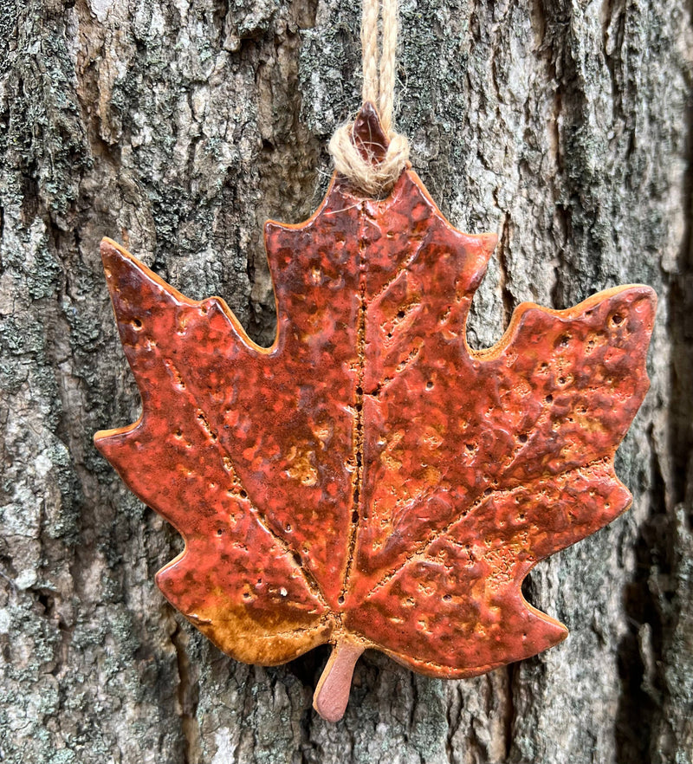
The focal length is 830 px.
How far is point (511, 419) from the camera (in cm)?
15.1
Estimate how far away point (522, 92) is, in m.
0.179
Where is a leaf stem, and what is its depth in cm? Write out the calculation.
Position in the image: (336, 681)
Opposite edges: (325, 719), (348, 641)
Span in pixels = √((348 - 325)² + (719 - 641)²) = 81 px
Real span ≈ 1.5 cm
Depth = focal length × real span / span in pixels = 830 × 1.5 / 81 = 15.4 cm
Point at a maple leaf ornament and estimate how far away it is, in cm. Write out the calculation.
Position in the image: (372, 441)
Opposite edges: (100, 449), (624, 432)
Span in pixels = √((624 - 100)² + (449 - 432)²) = 524 px
Real span ≈ 9.6 cm
Depth = focal length × real span / span in pixels = 830 × 9.6 / 524 = 15.2 cm
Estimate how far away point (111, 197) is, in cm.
17.0
